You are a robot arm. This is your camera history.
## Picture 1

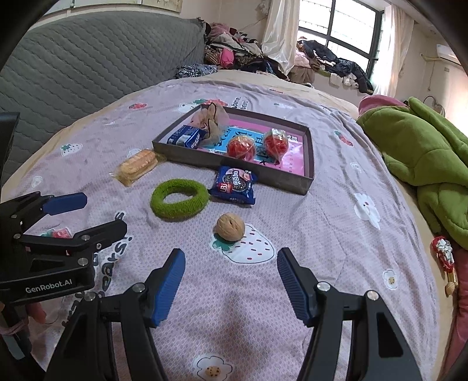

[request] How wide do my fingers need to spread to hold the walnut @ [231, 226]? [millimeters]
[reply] about 35 millimeters
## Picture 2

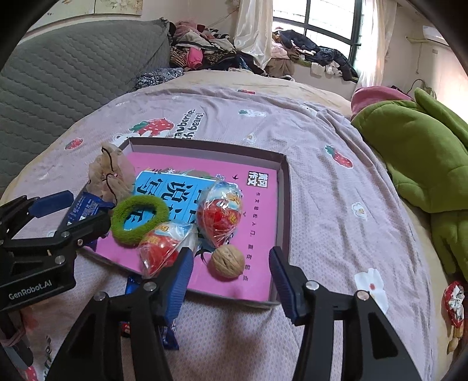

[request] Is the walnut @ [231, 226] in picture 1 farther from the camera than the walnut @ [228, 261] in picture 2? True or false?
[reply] true
